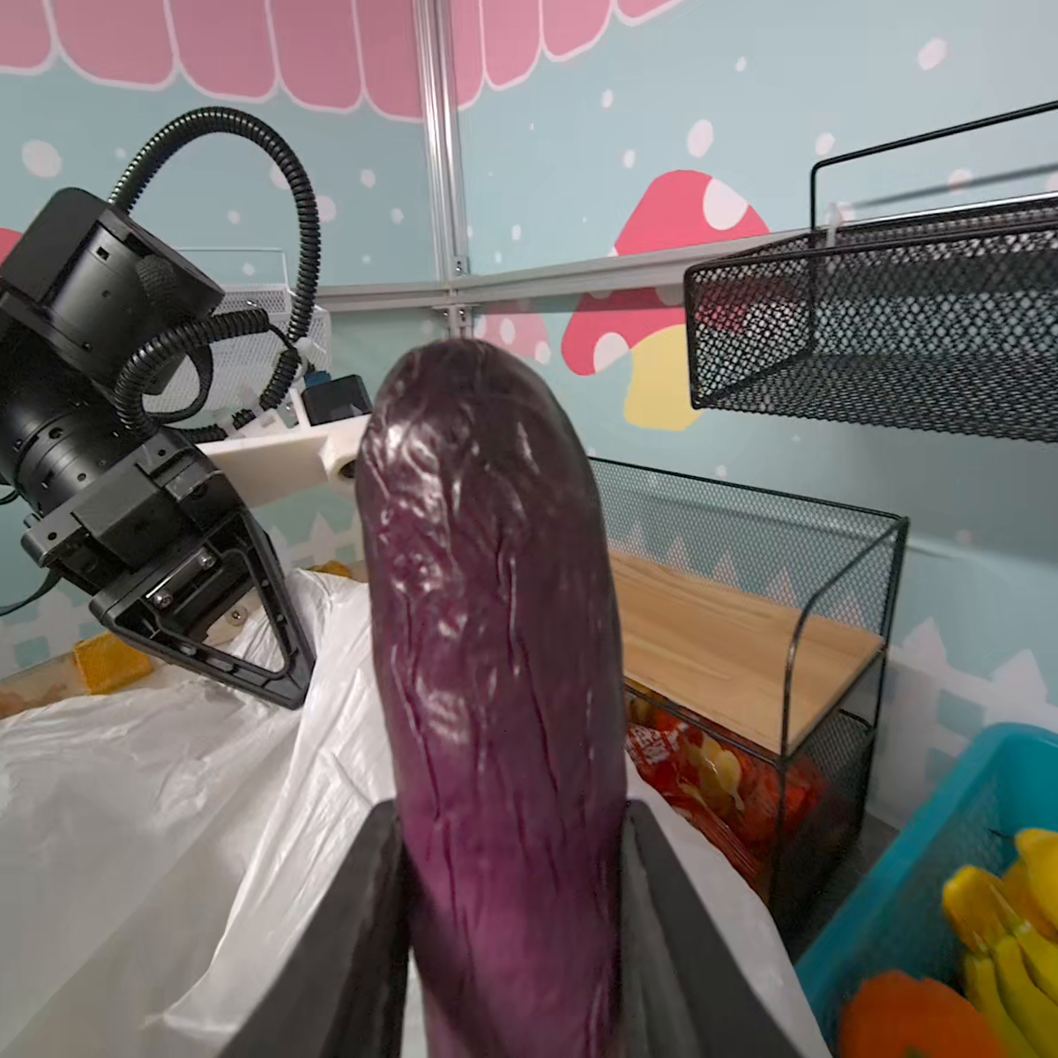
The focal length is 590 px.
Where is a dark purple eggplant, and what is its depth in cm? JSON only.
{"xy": [497, 659], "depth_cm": 7.6}
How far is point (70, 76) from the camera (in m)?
0.579
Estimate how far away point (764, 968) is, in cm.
14.6
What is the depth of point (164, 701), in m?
0.214
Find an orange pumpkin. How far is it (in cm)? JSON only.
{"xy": [903, 1019], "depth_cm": 25.2}
